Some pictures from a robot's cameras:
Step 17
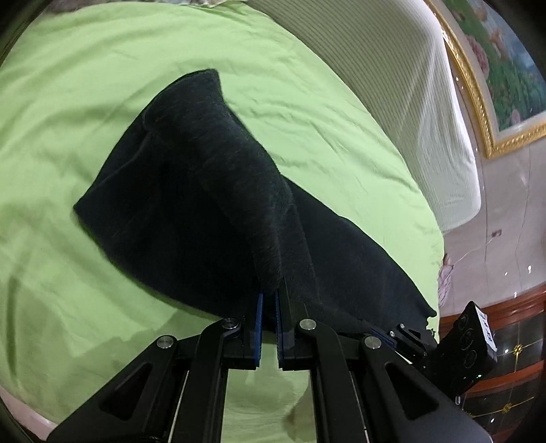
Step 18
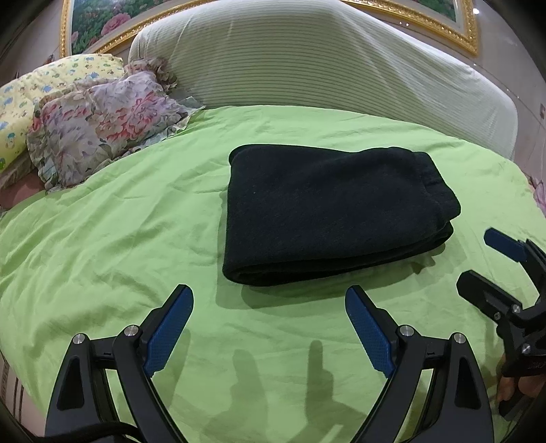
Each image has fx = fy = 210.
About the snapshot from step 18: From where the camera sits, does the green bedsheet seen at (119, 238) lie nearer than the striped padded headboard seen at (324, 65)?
Yes.
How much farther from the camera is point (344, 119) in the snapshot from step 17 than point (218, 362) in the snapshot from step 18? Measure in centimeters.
22.7cm.
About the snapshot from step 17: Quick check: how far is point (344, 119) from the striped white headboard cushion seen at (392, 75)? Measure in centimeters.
21.1cm.
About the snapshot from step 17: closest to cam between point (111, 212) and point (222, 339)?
Point (222, 339).
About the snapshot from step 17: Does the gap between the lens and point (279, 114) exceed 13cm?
Yes.
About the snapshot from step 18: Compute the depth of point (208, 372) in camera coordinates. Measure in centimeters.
11.8cm.
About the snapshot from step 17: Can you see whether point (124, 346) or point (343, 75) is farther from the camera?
Point (343, 75).
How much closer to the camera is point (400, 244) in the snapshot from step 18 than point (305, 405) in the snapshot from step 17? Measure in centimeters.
3.4cm.
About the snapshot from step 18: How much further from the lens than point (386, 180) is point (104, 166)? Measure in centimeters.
18.6cm.
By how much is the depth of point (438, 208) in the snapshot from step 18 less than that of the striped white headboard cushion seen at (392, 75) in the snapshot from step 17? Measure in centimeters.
19.0cm.
